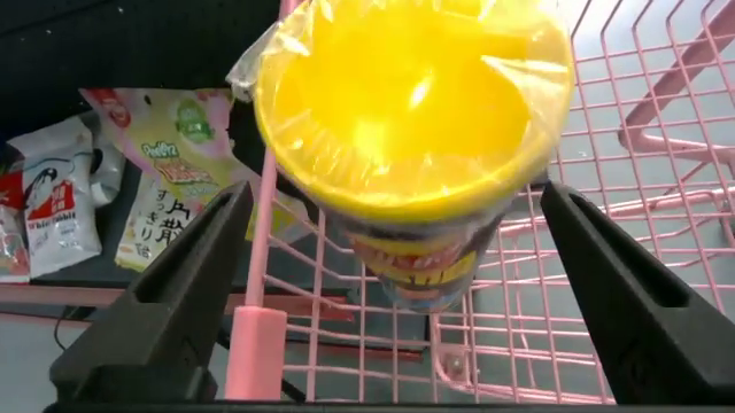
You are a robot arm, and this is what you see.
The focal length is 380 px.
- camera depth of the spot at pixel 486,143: 72 mm.
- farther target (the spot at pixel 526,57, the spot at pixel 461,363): The spot at pixel 461,363.
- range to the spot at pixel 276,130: 82 mm.
